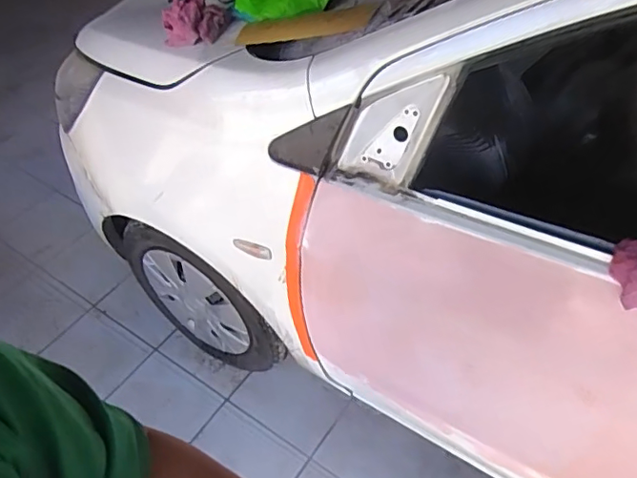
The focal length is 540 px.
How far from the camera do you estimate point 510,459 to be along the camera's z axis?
41.10 inches

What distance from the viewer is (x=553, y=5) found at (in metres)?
0.627

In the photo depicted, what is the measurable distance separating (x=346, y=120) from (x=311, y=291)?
38.0 cm

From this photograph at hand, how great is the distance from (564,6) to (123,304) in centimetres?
173.6

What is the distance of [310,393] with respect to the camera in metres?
1.591

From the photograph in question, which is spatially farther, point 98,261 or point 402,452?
point 98,261

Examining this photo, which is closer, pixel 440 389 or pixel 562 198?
pixel 440 389

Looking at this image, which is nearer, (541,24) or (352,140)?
(541,24)

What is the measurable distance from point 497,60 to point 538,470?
75.0 centimetres

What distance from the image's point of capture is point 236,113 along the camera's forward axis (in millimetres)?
1121

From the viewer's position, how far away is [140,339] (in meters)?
1.846

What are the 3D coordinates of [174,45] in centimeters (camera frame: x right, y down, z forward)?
(-28.6, -38.4, 107.9)

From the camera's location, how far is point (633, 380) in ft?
2.693

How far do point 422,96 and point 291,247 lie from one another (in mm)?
391

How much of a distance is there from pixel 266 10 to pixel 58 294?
1497 millimetres

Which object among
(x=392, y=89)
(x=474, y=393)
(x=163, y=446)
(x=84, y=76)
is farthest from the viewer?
(x=84, y=76)

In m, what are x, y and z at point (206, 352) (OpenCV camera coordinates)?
(-0.364, 0.367, 1.739)

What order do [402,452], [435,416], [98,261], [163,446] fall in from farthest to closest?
[98,261] > [402,452] > [435,416] > [163,446]

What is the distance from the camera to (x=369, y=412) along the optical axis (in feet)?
5.015

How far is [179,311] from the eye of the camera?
1.668m

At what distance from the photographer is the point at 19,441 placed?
238 millimetres

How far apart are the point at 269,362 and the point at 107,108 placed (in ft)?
2.610

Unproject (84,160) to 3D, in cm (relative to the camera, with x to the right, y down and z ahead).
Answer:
(-65.2, -21.7, 149.4)
